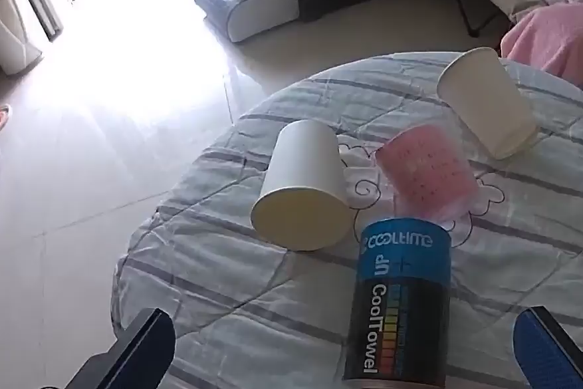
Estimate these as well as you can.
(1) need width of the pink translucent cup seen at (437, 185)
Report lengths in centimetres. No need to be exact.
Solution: 6 cm.
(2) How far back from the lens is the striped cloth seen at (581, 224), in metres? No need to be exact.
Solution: 0.32 m.
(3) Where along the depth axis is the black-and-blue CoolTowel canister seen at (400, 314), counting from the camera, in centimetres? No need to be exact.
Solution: 23 cm.
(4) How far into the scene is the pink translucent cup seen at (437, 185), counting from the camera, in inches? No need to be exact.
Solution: 12 in.
